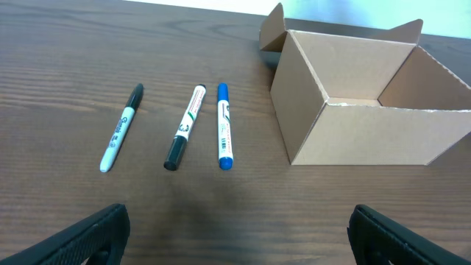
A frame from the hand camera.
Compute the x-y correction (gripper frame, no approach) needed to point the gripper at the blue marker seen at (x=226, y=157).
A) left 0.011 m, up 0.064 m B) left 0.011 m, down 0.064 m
B)
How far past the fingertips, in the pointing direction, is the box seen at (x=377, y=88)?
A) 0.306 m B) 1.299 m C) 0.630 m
A)
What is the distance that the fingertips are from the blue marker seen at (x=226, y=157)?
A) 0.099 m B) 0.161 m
B)
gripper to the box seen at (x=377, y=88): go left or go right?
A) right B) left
A)
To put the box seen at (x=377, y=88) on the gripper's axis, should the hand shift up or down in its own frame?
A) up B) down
B)
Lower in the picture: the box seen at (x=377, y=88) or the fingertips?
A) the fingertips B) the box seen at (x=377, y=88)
A)
